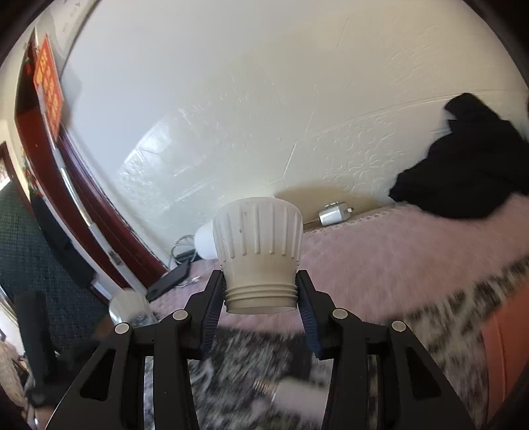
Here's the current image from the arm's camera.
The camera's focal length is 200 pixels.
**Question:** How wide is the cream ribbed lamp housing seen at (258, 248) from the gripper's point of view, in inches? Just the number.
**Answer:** 2.0

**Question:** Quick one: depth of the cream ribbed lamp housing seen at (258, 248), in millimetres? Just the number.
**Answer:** 108

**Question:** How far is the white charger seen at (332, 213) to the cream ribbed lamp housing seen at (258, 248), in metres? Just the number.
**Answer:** 0.253

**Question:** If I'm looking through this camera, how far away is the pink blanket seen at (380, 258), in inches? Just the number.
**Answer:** 8.0

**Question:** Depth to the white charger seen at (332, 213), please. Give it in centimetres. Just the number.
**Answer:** 32.7

